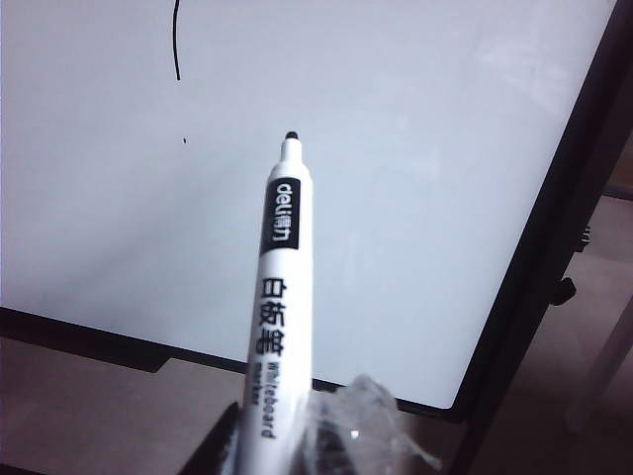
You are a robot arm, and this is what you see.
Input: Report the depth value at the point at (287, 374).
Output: 3.6 inches
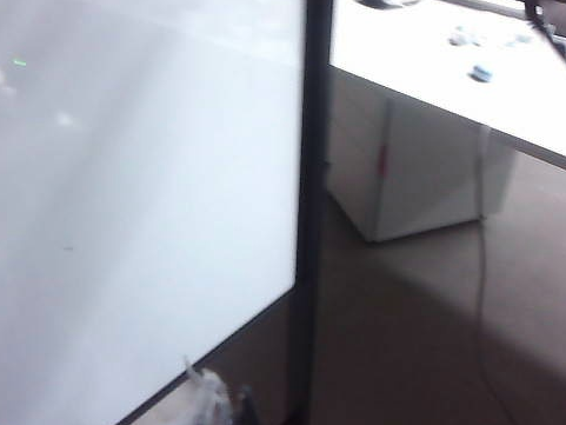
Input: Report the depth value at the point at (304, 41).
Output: 21.3 inches
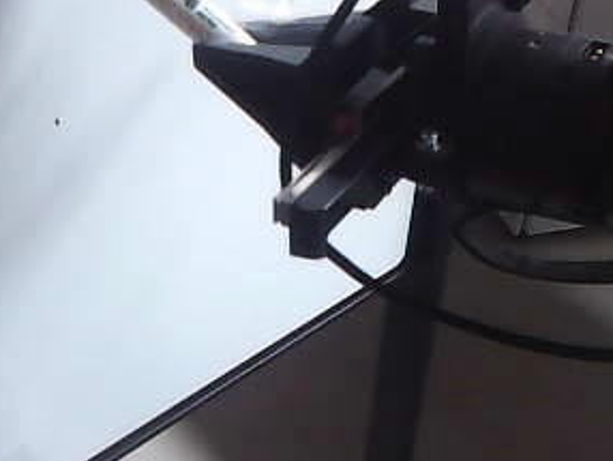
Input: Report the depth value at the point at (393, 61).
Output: 12.2 inches
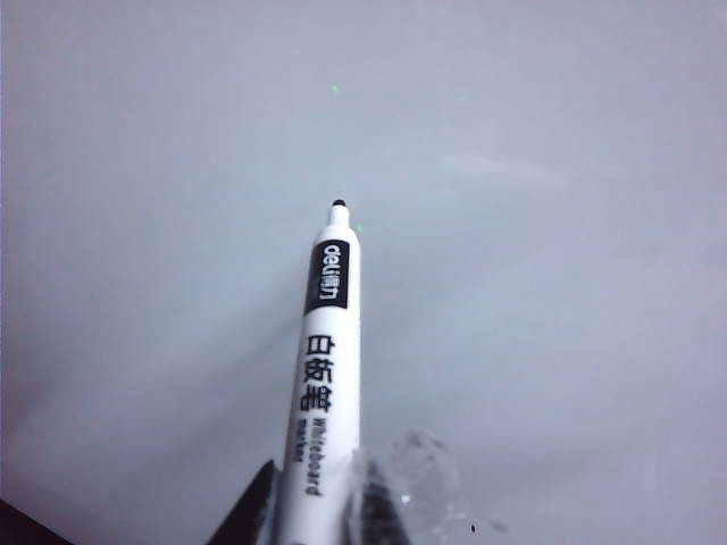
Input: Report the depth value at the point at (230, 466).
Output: 13.4 inches
